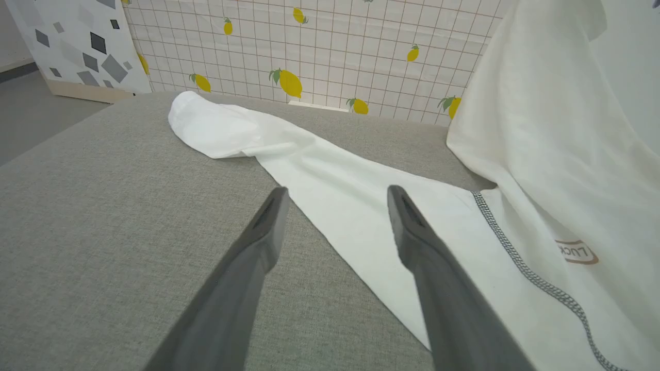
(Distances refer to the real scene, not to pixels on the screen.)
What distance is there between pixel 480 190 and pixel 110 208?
1.155ft

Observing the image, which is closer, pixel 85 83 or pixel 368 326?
pixel 368 326

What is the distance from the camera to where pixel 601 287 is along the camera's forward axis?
0.182 meters

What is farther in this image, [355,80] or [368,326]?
[355,80]

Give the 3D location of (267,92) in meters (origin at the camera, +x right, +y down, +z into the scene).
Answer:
(-0.223, -0.311, 0.934)

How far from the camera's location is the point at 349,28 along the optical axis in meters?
0.761

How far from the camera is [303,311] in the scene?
161 millimetres

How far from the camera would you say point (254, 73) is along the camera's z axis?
89.8 centimetres

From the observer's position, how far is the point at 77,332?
0.141 metres

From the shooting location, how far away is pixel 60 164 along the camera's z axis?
0.827 ft

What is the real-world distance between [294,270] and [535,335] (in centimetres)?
16.6

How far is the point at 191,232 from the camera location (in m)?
0.198

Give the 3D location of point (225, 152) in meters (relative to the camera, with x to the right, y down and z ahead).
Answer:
(-0.112, -0.026, 0.273)

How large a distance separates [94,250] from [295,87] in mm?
816

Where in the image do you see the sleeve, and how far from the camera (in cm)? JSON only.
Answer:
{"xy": [330, 174], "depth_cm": 25.3}

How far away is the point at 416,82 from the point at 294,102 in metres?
0.425

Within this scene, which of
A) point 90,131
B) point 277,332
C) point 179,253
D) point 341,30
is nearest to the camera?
point 277,332

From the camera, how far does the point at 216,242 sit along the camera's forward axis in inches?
7.59
